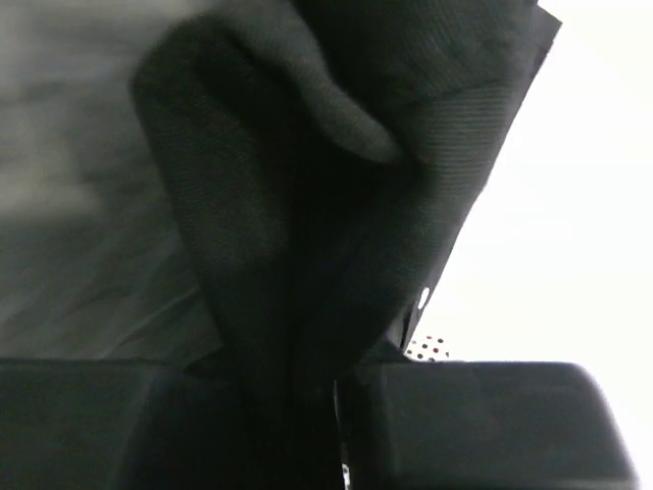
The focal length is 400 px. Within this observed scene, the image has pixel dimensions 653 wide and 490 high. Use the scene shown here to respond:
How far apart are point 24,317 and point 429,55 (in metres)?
0.082

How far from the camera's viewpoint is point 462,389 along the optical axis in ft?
0.106

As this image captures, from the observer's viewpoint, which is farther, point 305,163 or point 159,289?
point 159,289

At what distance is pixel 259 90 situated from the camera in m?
0.067

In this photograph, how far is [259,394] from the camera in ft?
0.210

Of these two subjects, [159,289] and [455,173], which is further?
[159,289]

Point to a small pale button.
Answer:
(423, 297)

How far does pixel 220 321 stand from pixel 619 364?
25.04 inches

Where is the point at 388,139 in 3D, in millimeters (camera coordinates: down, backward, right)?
(-17, -67, 9)

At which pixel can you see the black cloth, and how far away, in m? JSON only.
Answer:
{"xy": [337, 204], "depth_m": 0.076}

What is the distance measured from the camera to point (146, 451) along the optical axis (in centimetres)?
3.4

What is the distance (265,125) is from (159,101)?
17 millimetres

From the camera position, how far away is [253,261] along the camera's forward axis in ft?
0.232

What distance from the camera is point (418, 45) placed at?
6.1cm

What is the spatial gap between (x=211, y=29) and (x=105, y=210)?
3.9 centimetres

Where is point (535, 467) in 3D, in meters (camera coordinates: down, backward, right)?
(0.016, -0.029, 0.014)

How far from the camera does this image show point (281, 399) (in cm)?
7.4

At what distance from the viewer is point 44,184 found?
64 millimetres
